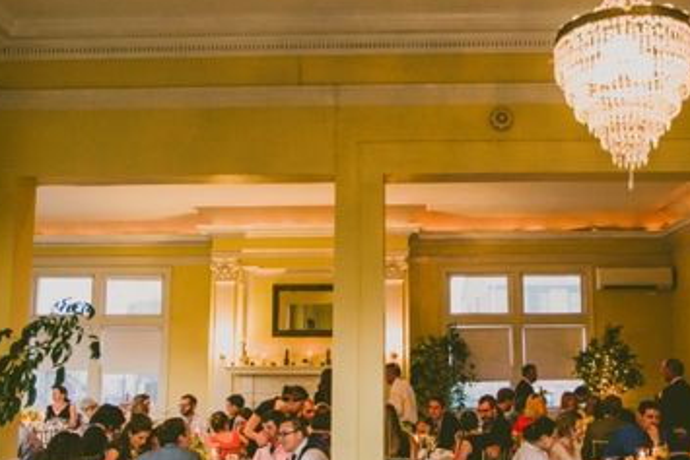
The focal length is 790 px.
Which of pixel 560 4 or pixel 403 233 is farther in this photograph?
pixel 403 233

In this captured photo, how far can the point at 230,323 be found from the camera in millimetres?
12381

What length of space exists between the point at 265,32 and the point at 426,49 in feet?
3.87

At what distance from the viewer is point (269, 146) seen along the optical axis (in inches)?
227

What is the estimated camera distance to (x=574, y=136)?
5586mm

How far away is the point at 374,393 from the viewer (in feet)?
17.8

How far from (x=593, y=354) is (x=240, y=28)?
8593 millimetres

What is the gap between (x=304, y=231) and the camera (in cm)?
1242

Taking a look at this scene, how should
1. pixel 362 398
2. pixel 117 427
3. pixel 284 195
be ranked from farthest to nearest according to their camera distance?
1. pixel 284 195
2. pixel 117 427
3. pixel 362 398

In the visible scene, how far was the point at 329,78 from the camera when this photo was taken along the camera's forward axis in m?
5.81

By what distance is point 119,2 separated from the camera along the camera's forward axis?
18.4 feet

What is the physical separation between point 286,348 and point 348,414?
7.46 m

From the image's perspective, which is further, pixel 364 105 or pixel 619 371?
pixel 619 371

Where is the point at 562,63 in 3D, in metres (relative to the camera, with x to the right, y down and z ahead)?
(0.96, -0.73, 3.44)

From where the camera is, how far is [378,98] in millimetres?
5744

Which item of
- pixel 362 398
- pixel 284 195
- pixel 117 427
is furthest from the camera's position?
pixel 284 195

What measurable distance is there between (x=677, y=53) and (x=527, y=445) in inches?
169

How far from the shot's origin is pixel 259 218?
12388 millimetres

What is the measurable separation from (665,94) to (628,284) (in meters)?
10.1

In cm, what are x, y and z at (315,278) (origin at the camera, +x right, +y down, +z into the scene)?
(-45, 78, 1278)

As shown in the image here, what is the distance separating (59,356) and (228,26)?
258 centimetres

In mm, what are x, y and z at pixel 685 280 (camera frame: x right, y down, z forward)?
(5435, 809, 12369)
